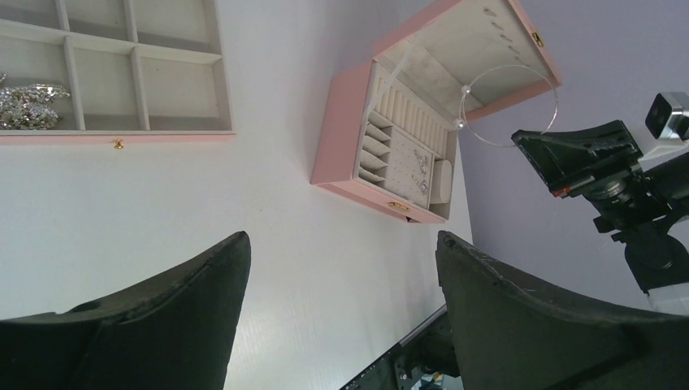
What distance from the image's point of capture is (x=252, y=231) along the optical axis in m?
0.417

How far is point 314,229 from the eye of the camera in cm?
48.2

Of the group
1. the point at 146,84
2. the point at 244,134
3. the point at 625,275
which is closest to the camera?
the point at 146,84

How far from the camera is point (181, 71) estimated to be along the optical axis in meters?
0.364

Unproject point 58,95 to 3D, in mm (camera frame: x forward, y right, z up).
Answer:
(287, -239, 84)

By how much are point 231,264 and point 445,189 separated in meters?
0.488

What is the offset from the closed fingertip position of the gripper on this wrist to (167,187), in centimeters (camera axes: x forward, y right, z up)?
(20.3, -18.0, 2.7)

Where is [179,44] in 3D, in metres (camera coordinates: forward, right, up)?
(0.364, -0.175, 0.159)

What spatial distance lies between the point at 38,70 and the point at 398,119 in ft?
1.316

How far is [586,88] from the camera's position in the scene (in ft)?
2.144

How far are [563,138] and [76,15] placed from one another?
20.44 inches

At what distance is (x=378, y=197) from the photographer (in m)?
0.484

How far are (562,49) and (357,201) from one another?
510 millimetres

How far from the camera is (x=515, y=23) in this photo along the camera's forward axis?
0.419 meters

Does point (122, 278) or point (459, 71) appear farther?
point (459, 71)

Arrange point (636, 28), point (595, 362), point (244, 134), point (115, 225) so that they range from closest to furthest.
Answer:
point (595, 362) < point (115, 225) < point (244, 134) < point (636, 28)

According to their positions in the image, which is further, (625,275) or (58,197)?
(625,275)

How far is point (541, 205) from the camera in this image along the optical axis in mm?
751

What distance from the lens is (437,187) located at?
55.8 cm

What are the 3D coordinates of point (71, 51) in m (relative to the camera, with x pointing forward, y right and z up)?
(0.287, -0.229, 0.120)

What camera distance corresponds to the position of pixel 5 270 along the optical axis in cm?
26.8

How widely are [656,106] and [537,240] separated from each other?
43.7 cm

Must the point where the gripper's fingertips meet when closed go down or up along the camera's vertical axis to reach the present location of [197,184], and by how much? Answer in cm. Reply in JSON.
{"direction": "up", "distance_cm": 3.0}

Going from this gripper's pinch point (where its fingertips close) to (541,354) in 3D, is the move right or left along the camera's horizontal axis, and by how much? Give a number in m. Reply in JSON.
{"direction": "right", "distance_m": 0.040}

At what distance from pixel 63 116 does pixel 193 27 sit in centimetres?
16.2

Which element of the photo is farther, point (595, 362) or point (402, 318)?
point (402, 318)

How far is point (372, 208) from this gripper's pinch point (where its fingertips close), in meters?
0.419
